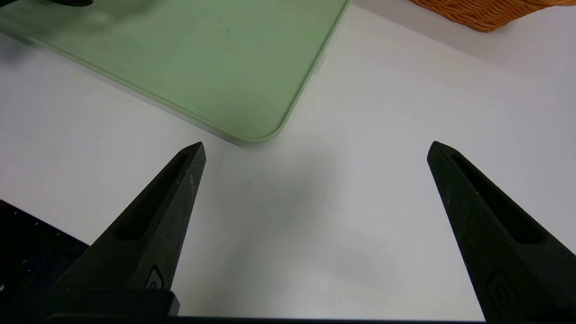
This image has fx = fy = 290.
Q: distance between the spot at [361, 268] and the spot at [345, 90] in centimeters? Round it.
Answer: 18 cm
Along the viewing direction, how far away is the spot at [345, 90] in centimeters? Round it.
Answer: 32 cm
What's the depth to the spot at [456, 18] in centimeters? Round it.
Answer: 36 cm
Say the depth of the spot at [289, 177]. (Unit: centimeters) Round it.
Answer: 29 cm
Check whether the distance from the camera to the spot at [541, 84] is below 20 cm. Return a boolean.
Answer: False
